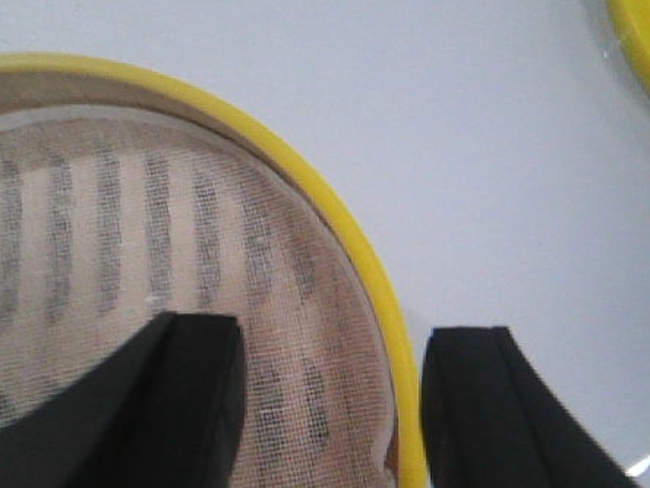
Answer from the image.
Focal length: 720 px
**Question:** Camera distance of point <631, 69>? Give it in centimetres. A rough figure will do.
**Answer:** 34 cm.

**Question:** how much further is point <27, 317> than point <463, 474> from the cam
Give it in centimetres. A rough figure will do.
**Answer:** 15 cm.

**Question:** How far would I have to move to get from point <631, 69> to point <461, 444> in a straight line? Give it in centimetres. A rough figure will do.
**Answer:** 31 cm.

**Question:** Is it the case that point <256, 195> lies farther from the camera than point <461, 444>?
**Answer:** Yes.

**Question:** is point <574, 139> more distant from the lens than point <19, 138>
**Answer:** Yes.

